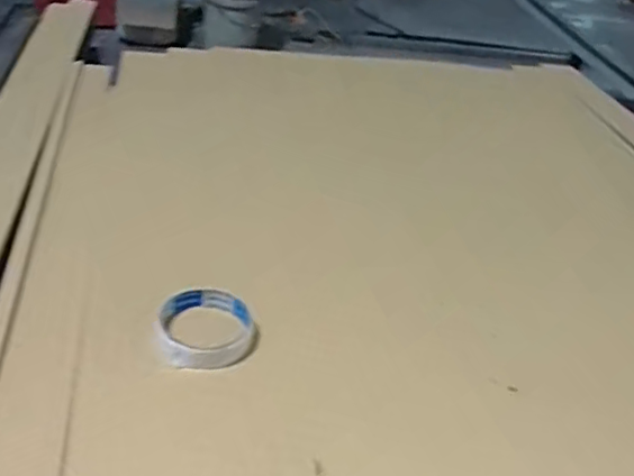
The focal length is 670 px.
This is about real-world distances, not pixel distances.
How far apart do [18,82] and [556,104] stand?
0.94 meters

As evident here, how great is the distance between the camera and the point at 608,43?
5.963ft

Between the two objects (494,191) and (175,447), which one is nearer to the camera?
(175,447)

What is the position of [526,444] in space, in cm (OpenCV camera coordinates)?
(19.1, 18.7, 61.2)

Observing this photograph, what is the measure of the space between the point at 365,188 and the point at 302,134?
0.18 meters

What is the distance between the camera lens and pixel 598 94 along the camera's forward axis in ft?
4.14

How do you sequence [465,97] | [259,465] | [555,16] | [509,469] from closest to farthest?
[259,465] < [509,469] < [465,97] < [555,16]

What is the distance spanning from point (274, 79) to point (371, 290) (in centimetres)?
46.2

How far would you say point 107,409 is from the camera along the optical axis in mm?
521

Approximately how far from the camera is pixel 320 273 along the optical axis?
1292mm

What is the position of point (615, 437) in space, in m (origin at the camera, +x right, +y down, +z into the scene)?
(0.268, 0.179, 0.604)

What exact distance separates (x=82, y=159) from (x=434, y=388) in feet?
1.66

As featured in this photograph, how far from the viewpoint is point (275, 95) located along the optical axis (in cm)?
109.6

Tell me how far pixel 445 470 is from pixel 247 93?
2.209 feet

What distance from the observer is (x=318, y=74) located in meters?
1.12

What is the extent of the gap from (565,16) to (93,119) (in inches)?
61.25

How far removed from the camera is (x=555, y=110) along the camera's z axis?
1273 millimetres

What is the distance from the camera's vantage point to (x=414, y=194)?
1297 millimetres

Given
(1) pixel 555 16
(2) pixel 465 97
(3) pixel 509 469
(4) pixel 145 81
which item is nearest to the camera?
(3) pixel 509 469

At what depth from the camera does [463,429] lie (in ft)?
2.04

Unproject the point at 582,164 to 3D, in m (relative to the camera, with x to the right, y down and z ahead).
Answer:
(0.521, -0.144, 1.319)

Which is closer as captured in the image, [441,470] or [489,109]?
[441,470]

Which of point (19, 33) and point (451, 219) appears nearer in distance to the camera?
point (19, 33)
